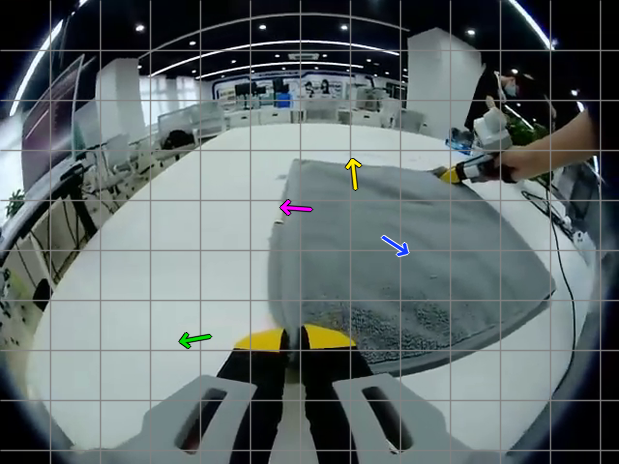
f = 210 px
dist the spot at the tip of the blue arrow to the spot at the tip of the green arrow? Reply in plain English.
Measured in 3D, the distance from the spot at the tip of the blue arrow to the spot at the tip of the green arrow is 19.7 cm.

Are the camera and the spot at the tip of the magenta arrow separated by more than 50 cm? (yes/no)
no

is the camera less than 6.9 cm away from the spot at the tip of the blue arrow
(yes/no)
no

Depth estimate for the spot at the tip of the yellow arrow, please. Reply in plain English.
The range from the camera to the spot at the tip of the yellow arrow is 40.4 cm.

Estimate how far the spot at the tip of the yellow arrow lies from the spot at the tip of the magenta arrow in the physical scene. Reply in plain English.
The straight-line distance between the spot at the tip of the magenta arrow and the spot at the tip of the yellow arrow is 23.8 cm.

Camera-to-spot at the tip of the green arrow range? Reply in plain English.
From where the picture was taken, the spot at the tip of the green arrow is about 11.1 cm away.

